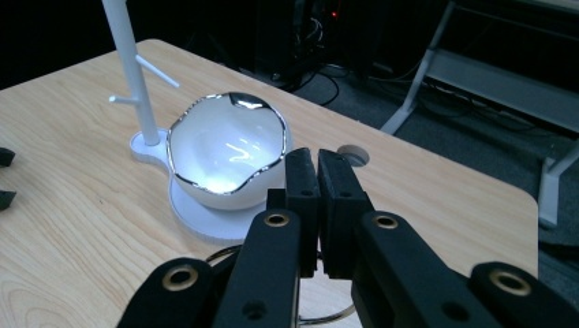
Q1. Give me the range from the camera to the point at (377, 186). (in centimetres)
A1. 40.5 cm

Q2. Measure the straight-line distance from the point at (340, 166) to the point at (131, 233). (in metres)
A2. 0.306 m

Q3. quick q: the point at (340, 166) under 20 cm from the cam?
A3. yes

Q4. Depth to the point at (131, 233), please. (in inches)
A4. 12.8 in

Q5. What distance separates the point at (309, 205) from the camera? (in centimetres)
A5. 8.0 cm

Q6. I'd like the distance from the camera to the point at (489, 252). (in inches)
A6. 13.5 in

